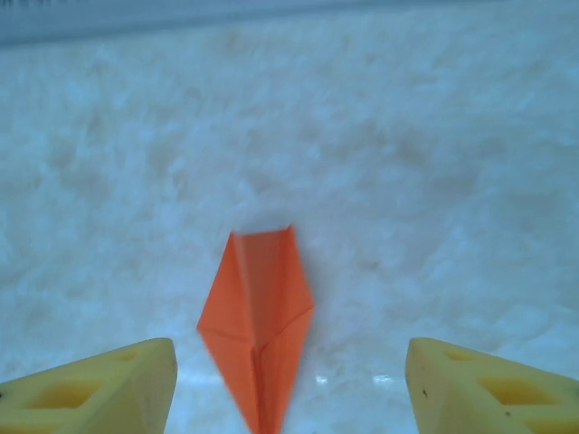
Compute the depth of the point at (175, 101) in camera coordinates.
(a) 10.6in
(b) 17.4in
b
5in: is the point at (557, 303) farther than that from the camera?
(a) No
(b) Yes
b
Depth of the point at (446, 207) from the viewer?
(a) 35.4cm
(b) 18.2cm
a
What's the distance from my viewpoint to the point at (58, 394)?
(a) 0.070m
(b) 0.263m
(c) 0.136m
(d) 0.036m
a
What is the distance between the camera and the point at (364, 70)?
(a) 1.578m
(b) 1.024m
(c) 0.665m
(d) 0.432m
d
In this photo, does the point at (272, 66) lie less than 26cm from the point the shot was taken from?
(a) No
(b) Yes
a
